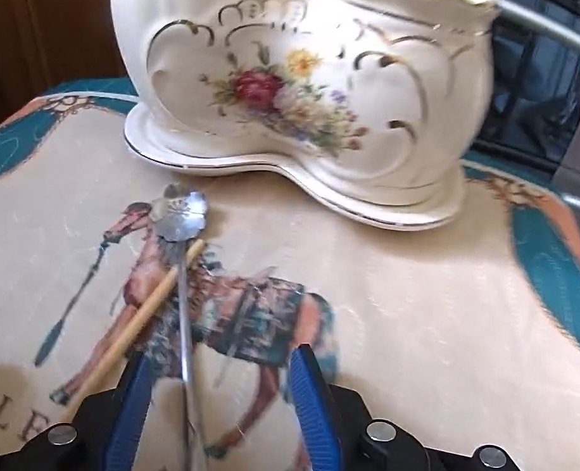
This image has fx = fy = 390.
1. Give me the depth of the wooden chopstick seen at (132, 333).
Close to 13 centimeters.
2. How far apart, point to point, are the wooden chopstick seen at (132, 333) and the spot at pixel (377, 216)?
About 11 centimeters, straight-line.
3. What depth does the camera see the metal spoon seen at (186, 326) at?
About 14 centimeters.
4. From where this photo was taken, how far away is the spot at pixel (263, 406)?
12 centimeters from the camera.
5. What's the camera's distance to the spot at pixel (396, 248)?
I'd estimate 18 centimeters.
